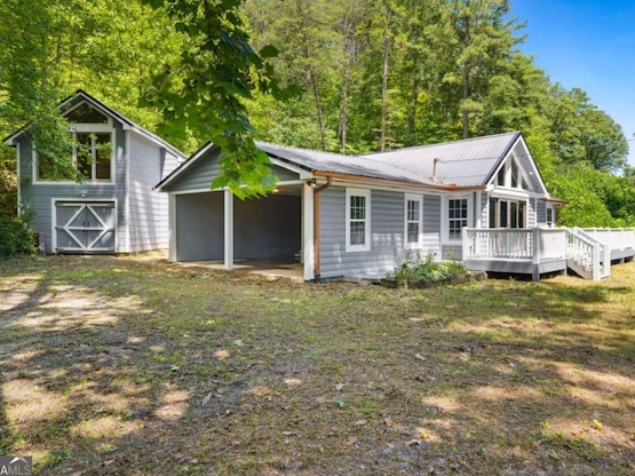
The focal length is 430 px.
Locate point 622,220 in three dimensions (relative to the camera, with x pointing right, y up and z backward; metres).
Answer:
(15.32, 0.89, -21.07)

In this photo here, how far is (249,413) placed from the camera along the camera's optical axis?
311 centimetres

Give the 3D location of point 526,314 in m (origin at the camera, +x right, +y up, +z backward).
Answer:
(3.33, -1.21, -6.72)

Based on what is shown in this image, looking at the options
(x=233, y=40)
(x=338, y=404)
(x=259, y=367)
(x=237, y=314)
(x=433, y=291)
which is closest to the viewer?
(x=233, y=40)

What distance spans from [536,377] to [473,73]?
91.0 feet

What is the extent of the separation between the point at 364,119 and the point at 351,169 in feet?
63.8

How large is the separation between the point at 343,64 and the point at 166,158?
13.8 m

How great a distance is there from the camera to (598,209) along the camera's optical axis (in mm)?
20195

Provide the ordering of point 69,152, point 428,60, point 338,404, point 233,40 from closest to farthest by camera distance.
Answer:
1. point 233,40
2. point 338,404
3. point 69,152
4. point 428,60

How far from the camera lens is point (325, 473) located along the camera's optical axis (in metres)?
2.39

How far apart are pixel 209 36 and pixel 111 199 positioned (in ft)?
47.3

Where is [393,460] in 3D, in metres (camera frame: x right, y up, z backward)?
(0.45, -1.31, -2.51)

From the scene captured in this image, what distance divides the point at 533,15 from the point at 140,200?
26340 mm

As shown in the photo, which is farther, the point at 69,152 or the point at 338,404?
the point at 69,152

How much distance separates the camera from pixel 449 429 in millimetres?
2871

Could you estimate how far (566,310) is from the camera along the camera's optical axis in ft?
23.1

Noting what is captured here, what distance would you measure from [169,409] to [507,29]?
30525mm

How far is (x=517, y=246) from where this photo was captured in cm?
1092

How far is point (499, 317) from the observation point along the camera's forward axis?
643 cm

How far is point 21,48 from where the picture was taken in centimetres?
1072

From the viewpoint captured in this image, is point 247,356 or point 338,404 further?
point 247,356

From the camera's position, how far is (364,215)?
1101 cm

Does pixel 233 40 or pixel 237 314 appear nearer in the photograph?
pixel 233 40
